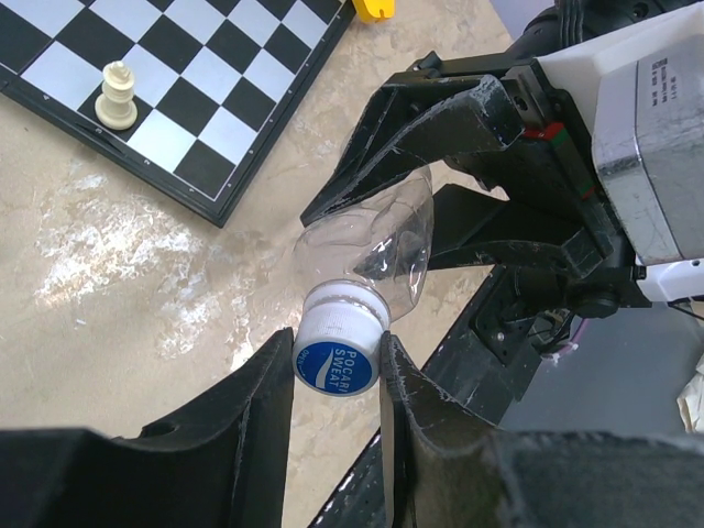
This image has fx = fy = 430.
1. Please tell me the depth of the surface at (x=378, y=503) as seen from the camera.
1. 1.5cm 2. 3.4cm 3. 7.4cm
3. 7.4cm
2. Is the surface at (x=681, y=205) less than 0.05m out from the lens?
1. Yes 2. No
2. No
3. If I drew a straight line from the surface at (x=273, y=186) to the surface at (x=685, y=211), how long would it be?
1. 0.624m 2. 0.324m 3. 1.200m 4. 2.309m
2. 0.324m
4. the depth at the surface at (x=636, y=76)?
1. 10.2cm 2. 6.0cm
1. 10.2cm
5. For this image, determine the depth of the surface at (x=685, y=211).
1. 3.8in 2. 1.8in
1. 3.8in
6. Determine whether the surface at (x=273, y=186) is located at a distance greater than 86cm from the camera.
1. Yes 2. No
2. No
